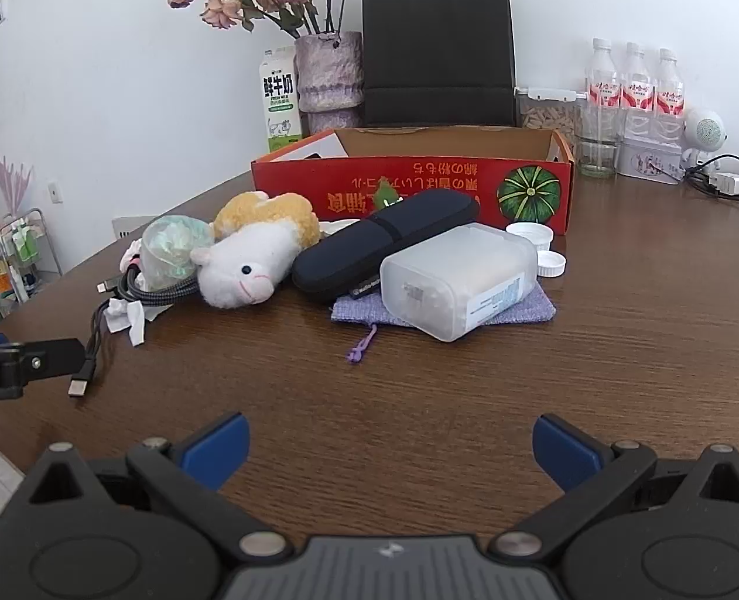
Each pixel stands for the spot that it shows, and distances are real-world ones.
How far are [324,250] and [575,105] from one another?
51.3cm

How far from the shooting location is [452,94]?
0.639m

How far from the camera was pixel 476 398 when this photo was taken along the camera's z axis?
0.681 ft

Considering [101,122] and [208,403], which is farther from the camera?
[101,122]

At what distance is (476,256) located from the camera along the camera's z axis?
250 millimetres

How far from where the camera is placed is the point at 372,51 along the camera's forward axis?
65.1 centimetres

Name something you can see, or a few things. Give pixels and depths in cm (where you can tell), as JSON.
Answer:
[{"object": "red open cardboard box", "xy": [409, 182]}, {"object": "purple pouch", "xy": [532, 309], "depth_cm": 26.2}, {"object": "frosted plastic jar", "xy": [456, 279], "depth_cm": 23.3}, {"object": "dark zip case", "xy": [385, 238], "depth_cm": 29.1}, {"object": "plush sheep", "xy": [242, 265], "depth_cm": 29.3}]

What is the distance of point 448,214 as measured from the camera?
29.6 cm

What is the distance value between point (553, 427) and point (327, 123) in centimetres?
74.5

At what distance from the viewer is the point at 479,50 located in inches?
23.07

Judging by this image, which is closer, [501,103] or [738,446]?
[738,446]

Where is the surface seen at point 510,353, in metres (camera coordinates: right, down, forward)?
(0.079, 0.030, 0.235)

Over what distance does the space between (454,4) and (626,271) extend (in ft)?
1.724

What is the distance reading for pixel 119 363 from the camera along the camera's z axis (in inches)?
10.43

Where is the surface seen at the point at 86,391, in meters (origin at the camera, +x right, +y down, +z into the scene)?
(-0.188, 0.059, 0.240)

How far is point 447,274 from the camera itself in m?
0.236

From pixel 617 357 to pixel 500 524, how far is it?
130 millimetres

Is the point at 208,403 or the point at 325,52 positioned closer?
the point at 208,403
